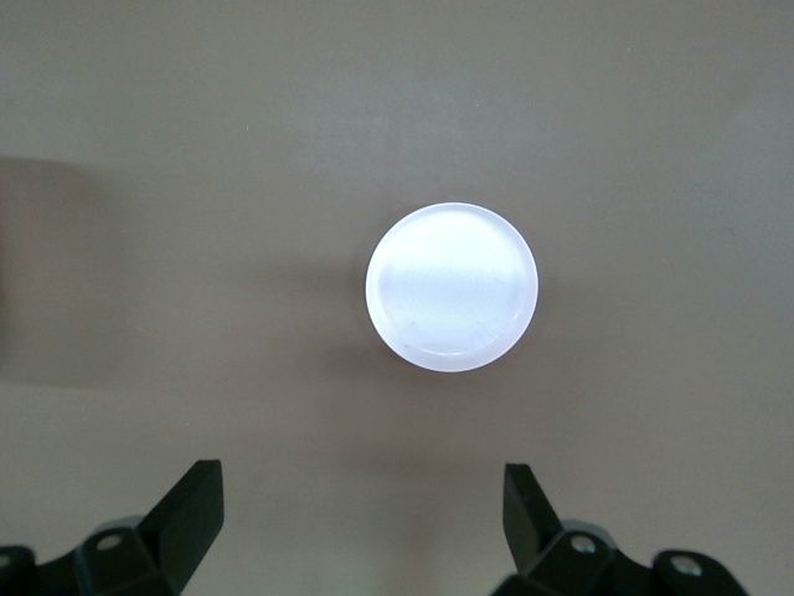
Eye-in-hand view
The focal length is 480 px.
Question: Verify: width of the white plate > 3 inches? Write 1 for yes and 0 for no.
Answer: 1

Question: How far back from the lens is the white plate? Give it in inches.
Answer: 20.7 inches.

